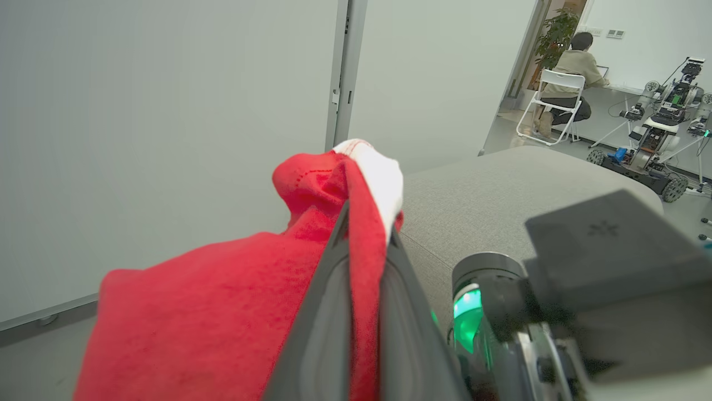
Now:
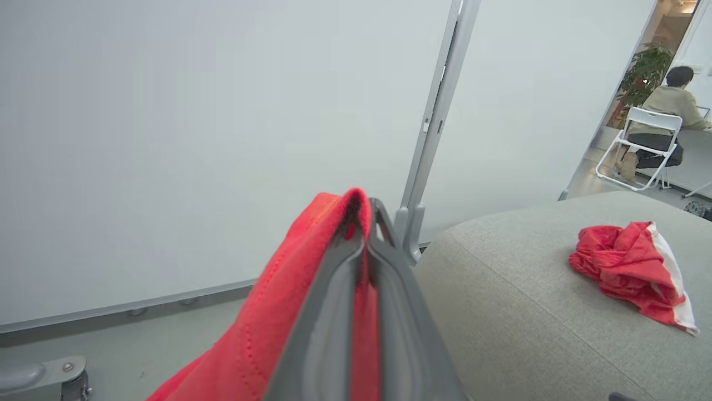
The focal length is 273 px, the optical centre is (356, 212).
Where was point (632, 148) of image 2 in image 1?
[546, 107]
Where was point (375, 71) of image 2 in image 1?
[268, 40]
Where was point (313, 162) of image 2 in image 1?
[216, 141]
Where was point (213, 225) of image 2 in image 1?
[113, 218]
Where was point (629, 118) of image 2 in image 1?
[542, 80]
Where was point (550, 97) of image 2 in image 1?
[456, 62]
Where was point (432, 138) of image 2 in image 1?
[344, 109]
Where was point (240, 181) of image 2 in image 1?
[134, 168]
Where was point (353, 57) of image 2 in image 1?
[240, 25]
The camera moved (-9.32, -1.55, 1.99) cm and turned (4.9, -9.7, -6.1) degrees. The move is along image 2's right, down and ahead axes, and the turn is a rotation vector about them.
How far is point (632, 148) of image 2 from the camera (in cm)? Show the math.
In image 1: (546, 107)
Lens distortion: too large to triangulate
Estimated depth ≈ 249.4 cm
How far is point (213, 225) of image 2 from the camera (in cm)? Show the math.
In image 1: (113, 218)
Lens distortion: too large to triangulate
Estimated depth ≈ 62.6 cm
